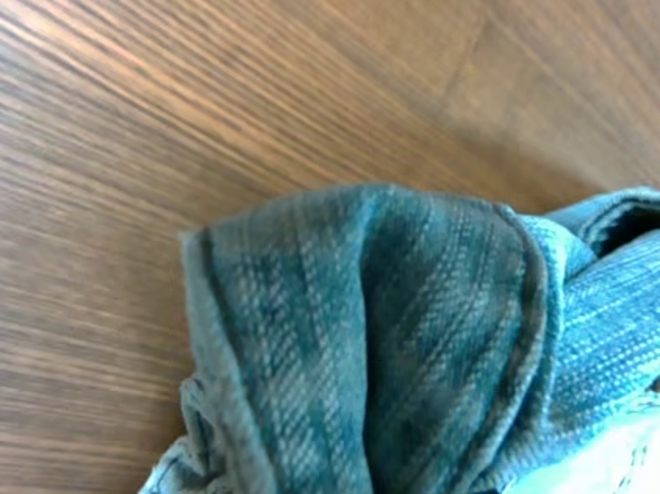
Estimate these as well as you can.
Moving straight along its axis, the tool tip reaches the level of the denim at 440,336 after 0.012 metres.
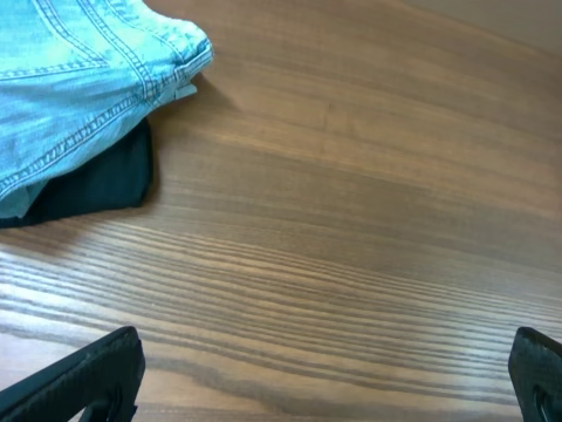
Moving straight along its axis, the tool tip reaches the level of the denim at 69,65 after 0.273 metres.
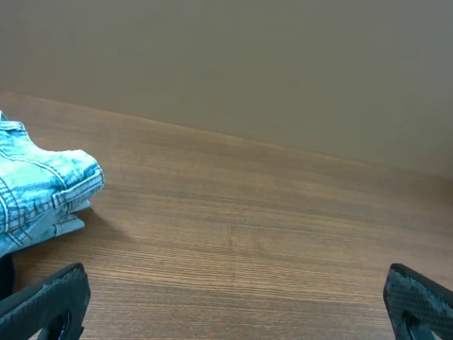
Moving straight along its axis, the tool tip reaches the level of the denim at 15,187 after 0.135 metres.
